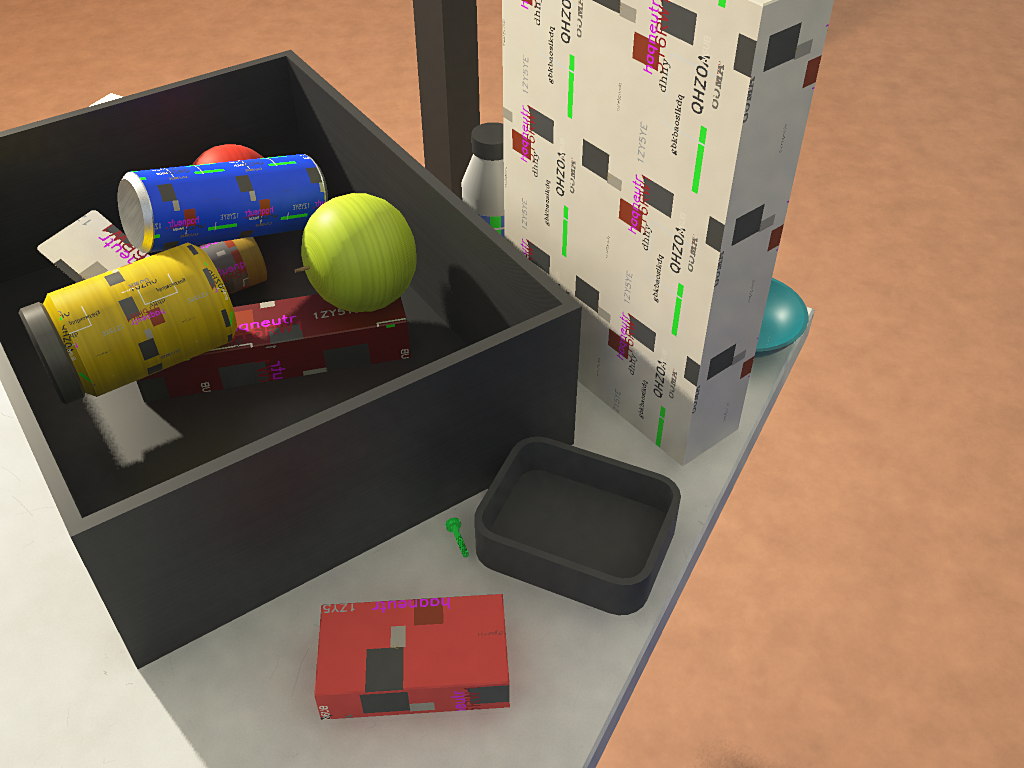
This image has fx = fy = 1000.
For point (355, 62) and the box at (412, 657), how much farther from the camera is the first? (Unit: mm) 2427 millimeters
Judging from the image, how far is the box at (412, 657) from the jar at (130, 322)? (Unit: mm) 273 millimeters
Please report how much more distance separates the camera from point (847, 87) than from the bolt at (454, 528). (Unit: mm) 2222 millimeters
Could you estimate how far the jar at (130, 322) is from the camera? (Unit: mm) 619 millimeters
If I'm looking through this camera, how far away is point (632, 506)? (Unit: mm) 633 millimeters
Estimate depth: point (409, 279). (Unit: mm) 691 millimeters
